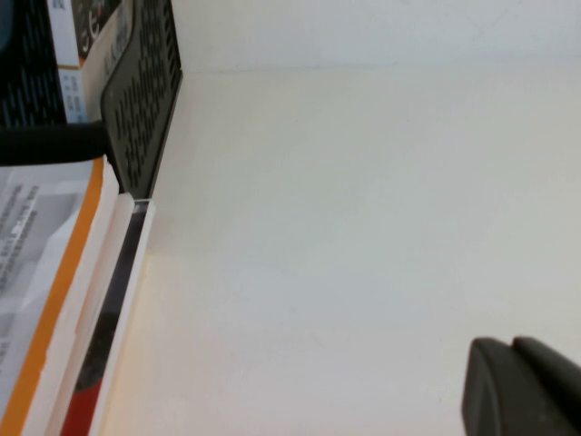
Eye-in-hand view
The surface at (248, 312): more than 70 centimetres from the lens or not? Answer yes or no. No
How much distance separates the camera from the stand at pixel (140, 110) (cm)? 40.4 centimetres
how far between the stand at pixel (140, 110) and the surface at (286, 359)
[cm] 21.5 centimetres
which is deeper the surface at (286, 359) or the surface at (331, 163) The surface at (331, 163)
